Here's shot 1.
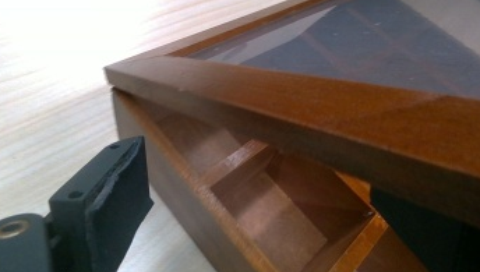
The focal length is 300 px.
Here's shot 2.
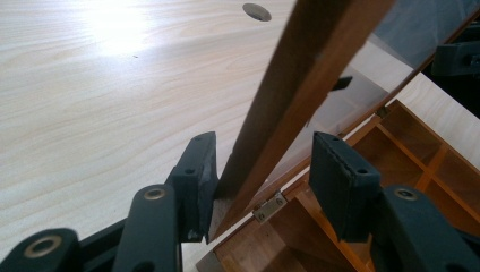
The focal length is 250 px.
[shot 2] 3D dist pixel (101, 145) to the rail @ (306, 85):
18.7 centimetres
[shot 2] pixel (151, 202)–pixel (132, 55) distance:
23.2 centimetres
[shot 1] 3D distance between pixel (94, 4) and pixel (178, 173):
20.8 centimetres
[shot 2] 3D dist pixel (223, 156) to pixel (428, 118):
35.0 centimetres
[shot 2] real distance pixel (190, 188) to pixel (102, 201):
12.7 centimetres
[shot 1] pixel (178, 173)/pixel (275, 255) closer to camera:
pixel (178, 173)
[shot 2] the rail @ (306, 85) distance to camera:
4.7 centimetres
